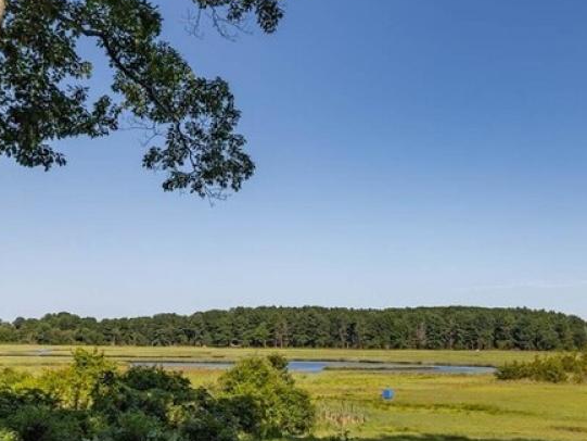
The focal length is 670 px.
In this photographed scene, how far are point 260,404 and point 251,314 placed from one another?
2414 centimetres

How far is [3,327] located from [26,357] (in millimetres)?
4192

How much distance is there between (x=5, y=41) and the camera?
35.8 feet

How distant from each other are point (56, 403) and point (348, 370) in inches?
1870

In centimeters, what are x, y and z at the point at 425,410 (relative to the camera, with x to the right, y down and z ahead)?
(682, 972, 3326)

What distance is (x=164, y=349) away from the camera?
44.4 m

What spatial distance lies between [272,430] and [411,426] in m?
7.69

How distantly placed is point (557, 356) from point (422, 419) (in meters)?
35.5

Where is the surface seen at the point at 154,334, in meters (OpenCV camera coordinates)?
(-7.80, 6.68, 40.20)

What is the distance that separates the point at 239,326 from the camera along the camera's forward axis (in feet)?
147

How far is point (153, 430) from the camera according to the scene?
1216 cm

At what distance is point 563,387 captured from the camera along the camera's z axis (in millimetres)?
51012

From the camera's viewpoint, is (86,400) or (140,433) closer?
(140,433)

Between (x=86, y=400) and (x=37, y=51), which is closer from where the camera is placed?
(x=37, y=51)

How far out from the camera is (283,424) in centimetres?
2250

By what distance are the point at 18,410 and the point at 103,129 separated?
6125 millimetres

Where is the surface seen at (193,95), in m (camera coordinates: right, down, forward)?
(-1.51, -1.96, 11.22)

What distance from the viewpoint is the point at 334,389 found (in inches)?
1694

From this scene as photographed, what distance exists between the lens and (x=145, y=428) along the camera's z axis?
1175 cm

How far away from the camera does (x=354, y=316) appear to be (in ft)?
218
